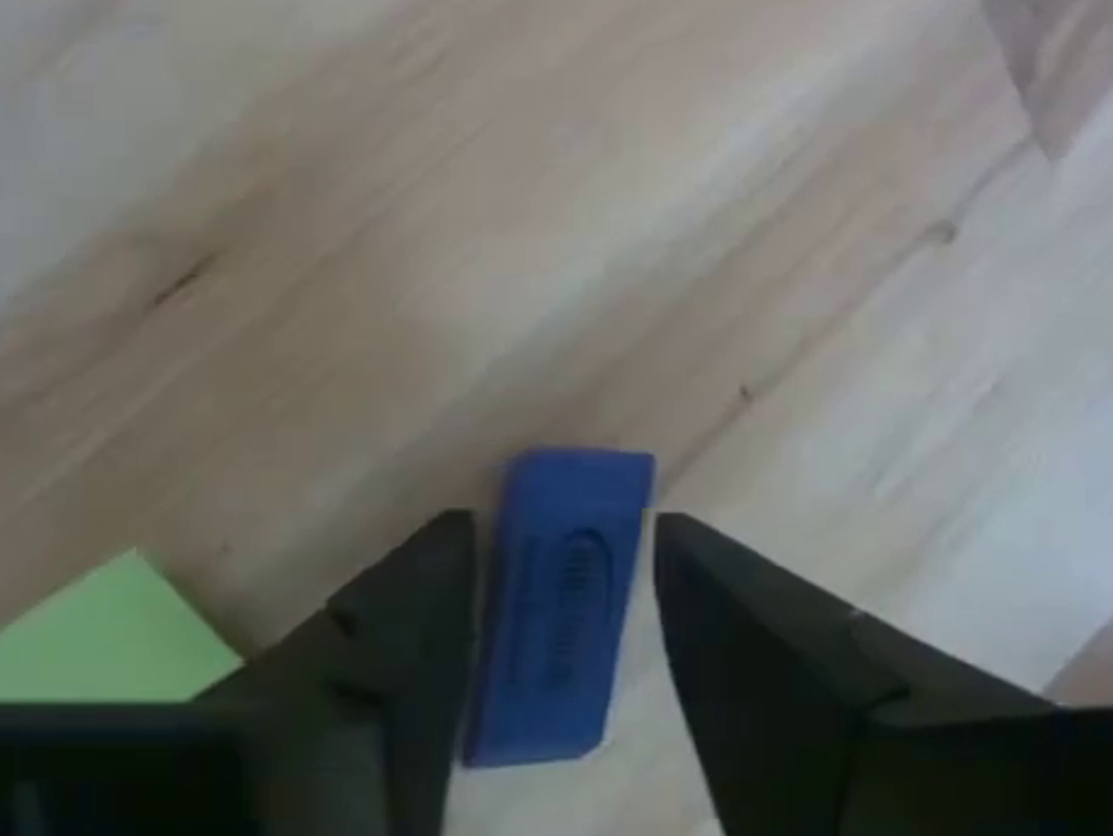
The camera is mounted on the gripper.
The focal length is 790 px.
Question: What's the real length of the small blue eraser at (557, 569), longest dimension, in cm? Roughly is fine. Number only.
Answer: 4

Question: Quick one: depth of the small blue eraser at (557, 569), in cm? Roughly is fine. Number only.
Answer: 10

